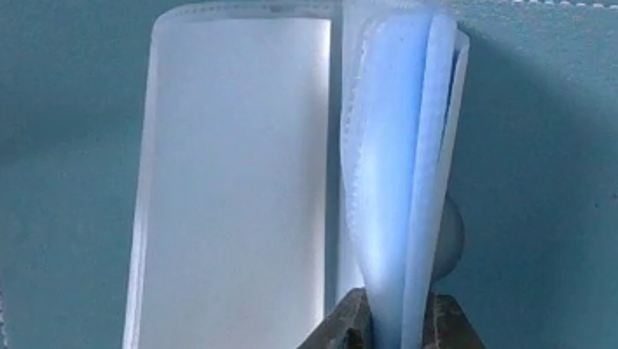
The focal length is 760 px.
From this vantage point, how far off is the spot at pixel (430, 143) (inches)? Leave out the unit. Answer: 5.4
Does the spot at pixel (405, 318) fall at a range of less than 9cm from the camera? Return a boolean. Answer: False
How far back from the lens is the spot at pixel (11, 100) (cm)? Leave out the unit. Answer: 15.3
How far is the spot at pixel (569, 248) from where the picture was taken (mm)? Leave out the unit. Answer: 144
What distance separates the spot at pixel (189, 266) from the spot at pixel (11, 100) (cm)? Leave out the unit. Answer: 4.5
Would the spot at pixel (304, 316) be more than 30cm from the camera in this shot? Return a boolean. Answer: False
